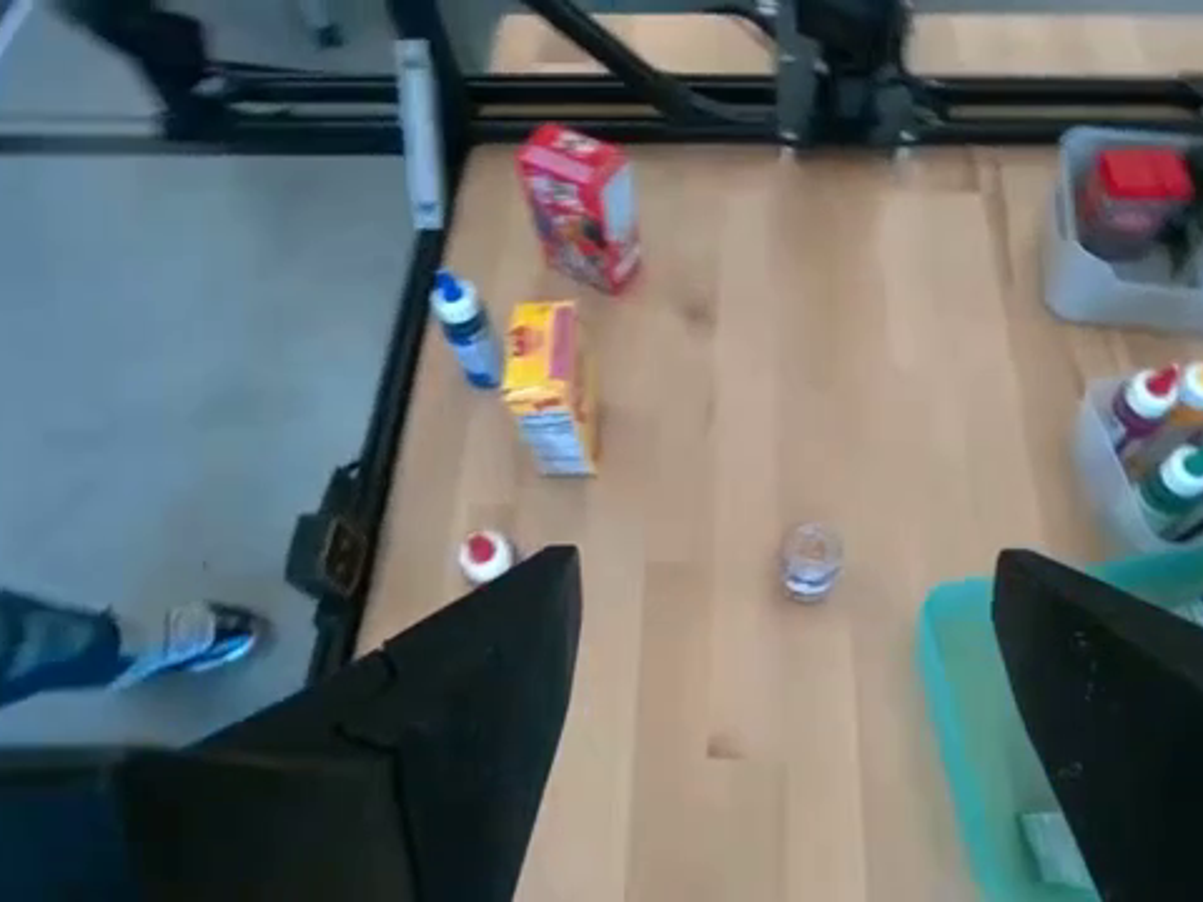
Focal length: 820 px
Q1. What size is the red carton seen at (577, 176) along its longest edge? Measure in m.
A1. 0.133 m.

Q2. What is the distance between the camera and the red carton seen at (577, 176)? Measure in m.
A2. 0.575 m.

